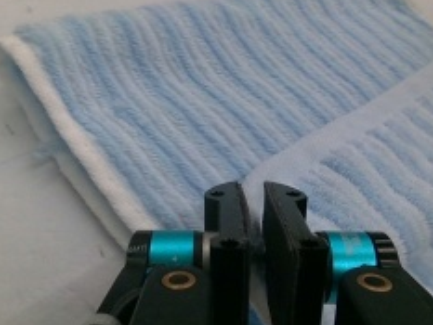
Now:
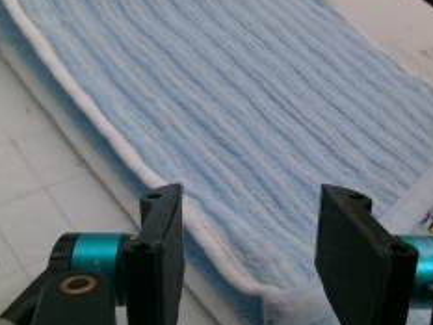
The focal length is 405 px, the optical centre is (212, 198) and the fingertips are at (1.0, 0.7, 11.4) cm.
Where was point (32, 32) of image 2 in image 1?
[73, 134]
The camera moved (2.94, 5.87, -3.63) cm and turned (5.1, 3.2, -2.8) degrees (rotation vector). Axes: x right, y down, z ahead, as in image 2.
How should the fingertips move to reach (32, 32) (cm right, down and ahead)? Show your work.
In image 1: (73, 134)
Lens distortion: small
Without the rotation = (73, 134) rotated by (-5.1, -3.2, 2.8) degrees = (51, 162)
Shift in y = 162 - 32 = 130 px
Pixels from centre = 162 - 198 = -36 px
Depth = (focal length · move down - pixels from centre · move ahead) / shift = (405 · 5.87 - (-36) · (-3.63)) / 130 = (2377.35 - 130.68) / 130 = 2246.67 / 130 = 17.3 cm
Right of the camera = (x - centre x) · depth / focal length = (32 - 212) · 17.3 / 405 = -7.7 cm
Down from the camera = (y - centre y) · depth / focal length = (32 - 198) · 17.3 / 405 = -7.1 cm
From the fingertips = (right, down, depth) - fingertips = (-7.7, -7.1, 17.3) - (1.0, 0.7, 11.4) = (-8.7, -7.8, 5.9) cm
Is that point where the fingertips would close? no
